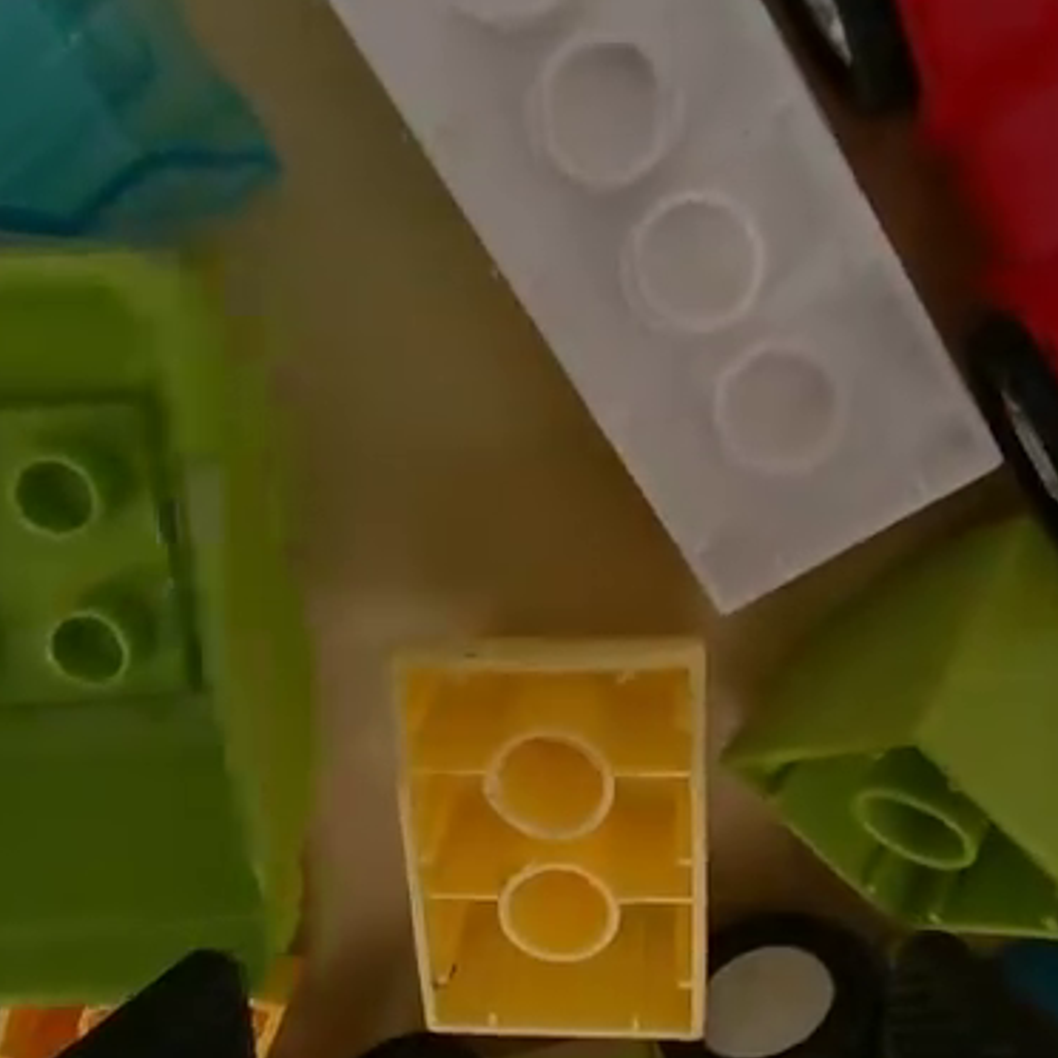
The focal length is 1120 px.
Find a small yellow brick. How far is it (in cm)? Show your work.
Location: (556, 848)
Edges: (404, 840), (702, 837)
Size in pixels = sqrt((702 - 404)^2 + (840 - 837)^2) = 298 px
True size ≈ 3.2 cm
Depth = focal length * true size / size in pixels = 1120 * 3.2 / 298 = 12.0 cm
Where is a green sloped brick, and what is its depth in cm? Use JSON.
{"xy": [971, 729], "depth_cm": 10.6}
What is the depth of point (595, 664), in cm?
11.3
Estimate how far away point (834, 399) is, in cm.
11.1
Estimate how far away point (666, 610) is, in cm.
13.4
